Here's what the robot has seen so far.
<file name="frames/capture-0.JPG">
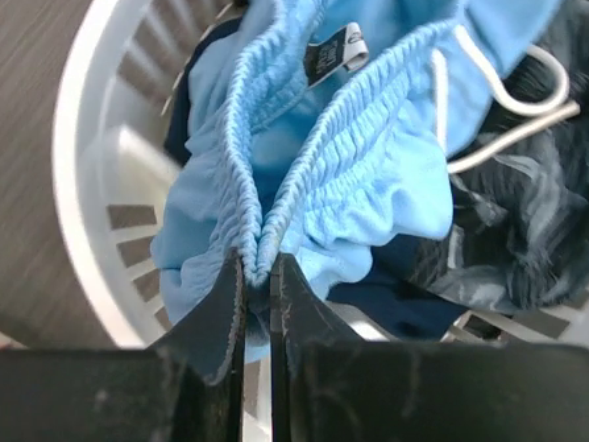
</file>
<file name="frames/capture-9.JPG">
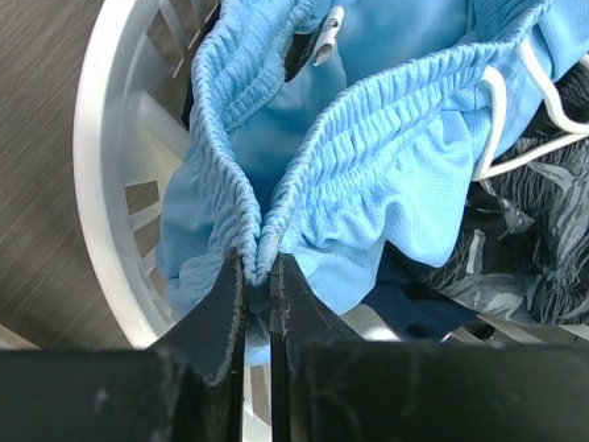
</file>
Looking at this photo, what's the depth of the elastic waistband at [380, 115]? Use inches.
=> 7.4
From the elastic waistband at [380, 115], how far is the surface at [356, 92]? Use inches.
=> 0.7
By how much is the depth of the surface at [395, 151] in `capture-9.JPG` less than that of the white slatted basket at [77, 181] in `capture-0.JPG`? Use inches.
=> 1.7
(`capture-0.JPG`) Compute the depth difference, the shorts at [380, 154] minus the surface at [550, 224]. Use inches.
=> -4.7
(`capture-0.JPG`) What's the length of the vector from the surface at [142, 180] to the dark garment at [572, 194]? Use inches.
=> 10.3
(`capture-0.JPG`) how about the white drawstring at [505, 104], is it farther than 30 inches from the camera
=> no
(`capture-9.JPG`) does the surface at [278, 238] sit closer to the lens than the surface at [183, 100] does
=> yes
